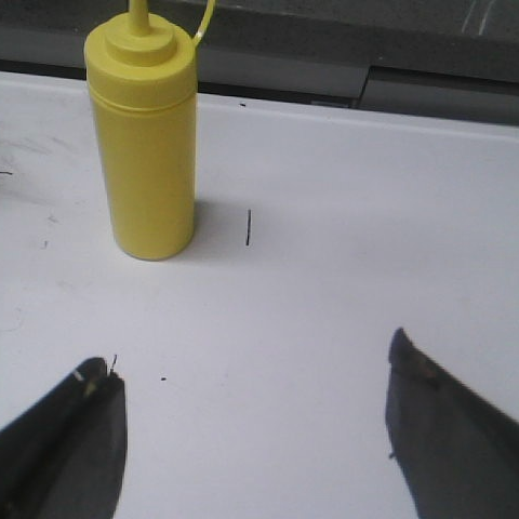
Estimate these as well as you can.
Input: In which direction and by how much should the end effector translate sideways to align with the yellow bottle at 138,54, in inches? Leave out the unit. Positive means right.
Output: -2.3
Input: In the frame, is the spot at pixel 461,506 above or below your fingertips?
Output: below
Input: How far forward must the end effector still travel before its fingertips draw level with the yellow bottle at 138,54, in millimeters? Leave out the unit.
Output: 194
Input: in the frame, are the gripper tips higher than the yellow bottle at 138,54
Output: no
